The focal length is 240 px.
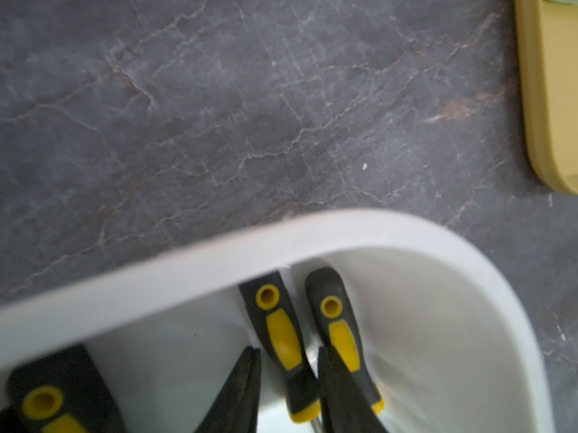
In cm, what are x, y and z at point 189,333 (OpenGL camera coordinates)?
(-3.6, -4.0, -8.8)

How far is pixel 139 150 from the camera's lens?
86 millimetres

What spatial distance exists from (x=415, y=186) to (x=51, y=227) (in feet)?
0.49

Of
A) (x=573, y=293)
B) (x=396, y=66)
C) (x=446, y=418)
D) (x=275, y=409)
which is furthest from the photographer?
(x=573, y=293)

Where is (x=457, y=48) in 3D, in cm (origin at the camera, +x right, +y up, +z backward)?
(9.2, 8.6, -13.2)

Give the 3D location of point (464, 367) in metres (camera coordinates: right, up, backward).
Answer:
(0.047, -0.038, -0.064)

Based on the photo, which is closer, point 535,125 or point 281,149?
point 281,149

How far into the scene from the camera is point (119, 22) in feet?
0.28

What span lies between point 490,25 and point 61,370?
0.24 metres

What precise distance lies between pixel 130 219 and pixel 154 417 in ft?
0.22

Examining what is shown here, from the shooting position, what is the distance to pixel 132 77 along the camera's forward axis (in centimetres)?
8.5

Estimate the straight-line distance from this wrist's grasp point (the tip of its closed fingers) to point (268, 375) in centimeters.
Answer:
1.2

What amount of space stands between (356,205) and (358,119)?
0.04 m

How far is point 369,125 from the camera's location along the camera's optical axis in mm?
116

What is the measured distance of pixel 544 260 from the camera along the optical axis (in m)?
0.16

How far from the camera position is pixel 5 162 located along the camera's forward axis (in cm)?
7.5

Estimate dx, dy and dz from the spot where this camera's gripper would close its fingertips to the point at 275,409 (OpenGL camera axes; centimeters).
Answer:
(-0.5, -2.3, -0.4)

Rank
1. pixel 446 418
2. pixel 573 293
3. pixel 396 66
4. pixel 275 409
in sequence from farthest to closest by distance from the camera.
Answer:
pixel 573 293
pixel 396 66
pixel 275 409
pixel 446 418

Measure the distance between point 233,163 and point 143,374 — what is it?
0.255 feet

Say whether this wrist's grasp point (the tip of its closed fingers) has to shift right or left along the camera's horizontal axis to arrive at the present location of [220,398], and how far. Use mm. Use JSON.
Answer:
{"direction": "left", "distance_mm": 19}

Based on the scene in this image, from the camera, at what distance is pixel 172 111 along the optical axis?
89 millimetres

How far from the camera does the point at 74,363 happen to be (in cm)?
7.0

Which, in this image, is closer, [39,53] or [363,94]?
[39,53]

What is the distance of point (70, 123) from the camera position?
8.0 centimetres

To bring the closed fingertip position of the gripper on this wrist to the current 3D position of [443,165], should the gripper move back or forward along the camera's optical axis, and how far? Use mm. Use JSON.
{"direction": "forward", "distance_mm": 36}

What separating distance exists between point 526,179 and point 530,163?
0.40 inches

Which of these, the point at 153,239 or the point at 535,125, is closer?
the point at 153,239
